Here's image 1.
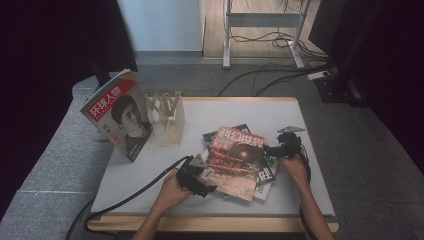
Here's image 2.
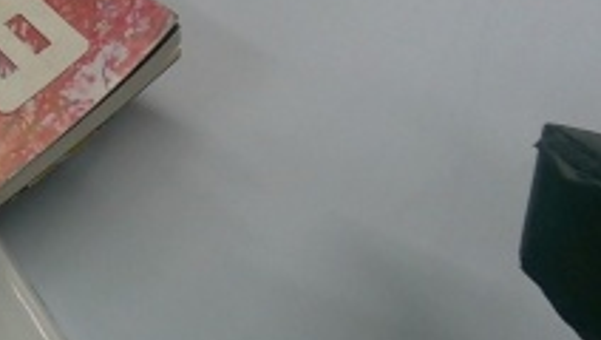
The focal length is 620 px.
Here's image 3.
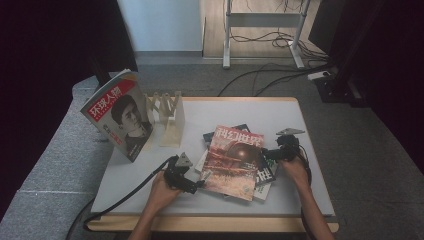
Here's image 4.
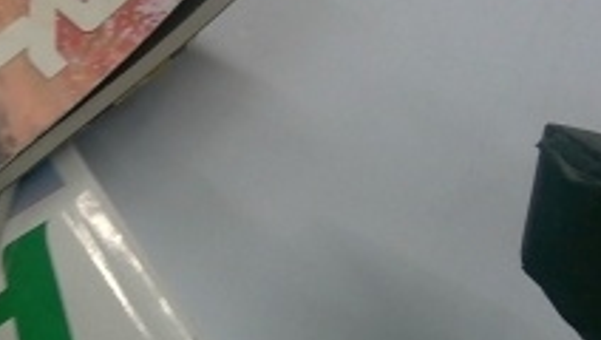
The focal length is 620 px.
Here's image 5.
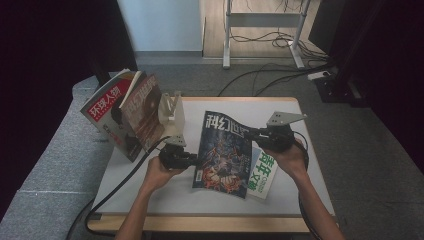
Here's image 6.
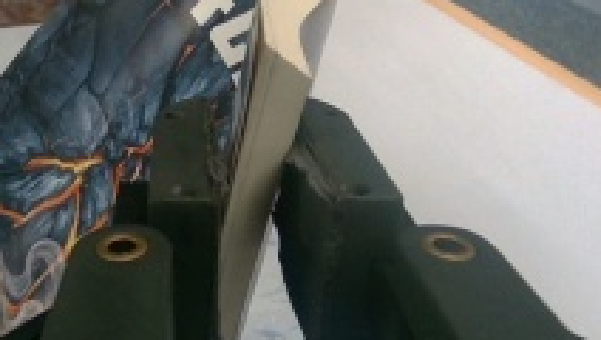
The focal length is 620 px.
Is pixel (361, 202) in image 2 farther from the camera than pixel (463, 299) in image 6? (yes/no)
Yes
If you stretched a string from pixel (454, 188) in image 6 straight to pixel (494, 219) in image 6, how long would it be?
2.7 centimeters
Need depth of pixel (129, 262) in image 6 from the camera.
6.6 centimeters
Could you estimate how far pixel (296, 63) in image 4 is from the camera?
15.1 centimeters
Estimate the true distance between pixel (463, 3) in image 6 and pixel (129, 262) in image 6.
173.5 centimeters
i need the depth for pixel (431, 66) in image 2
15.0 centimeters
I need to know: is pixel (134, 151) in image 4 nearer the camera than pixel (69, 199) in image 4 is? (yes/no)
No
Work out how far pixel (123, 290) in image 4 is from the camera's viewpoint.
10.6 centimeters
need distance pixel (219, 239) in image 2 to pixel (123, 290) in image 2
2.1 centimeters
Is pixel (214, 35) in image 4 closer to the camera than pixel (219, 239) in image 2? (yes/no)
No
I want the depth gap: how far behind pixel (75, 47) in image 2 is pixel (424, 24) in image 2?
5.9 centimeters
